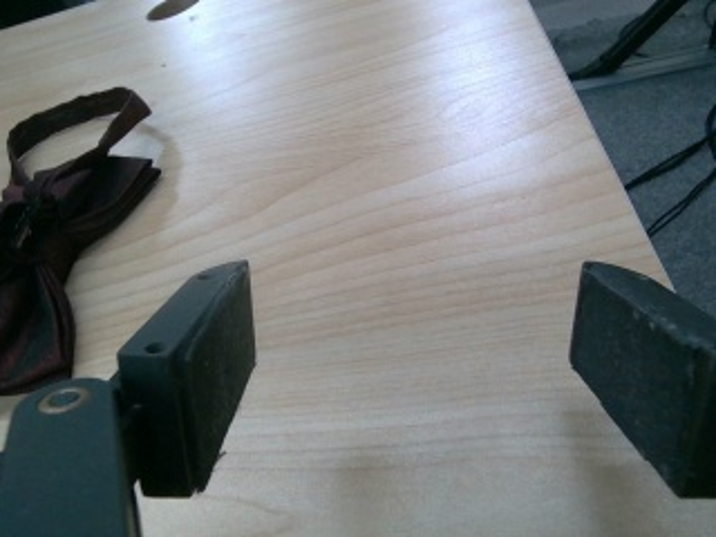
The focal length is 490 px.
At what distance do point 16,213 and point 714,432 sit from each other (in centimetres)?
21.4

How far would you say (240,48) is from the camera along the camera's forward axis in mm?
306

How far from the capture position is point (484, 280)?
5.68 inches

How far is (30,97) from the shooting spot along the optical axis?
0.358 metres

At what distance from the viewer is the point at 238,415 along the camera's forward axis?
141 mm

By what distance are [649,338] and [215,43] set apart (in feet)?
1.073

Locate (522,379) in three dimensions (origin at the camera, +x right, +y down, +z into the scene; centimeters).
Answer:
(4.2, 2.8, 12.2)

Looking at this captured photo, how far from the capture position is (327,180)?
0.196 meters

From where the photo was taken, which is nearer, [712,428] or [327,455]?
[712,428]

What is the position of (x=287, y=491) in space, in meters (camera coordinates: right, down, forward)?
(-0.018, 0.056, 0.122)

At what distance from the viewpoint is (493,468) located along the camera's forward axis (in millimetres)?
111

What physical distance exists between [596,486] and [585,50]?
1.540 m

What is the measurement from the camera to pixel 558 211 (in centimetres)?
15.3

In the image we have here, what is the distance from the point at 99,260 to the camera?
20.5 centimetres

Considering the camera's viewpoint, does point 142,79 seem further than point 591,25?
No

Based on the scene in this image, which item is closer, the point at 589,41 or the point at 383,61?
the point at 383,61

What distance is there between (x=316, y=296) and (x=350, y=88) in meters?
0.124
